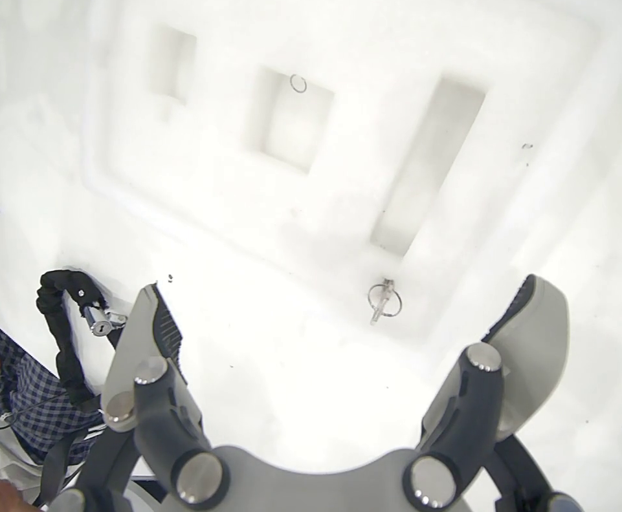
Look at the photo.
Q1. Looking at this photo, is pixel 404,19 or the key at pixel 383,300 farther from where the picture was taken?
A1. the key at pixel 383,300

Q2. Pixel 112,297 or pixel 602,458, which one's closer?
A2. pixel 602,458

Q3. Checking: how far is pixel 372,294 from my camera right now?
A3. 19.1 centimeters

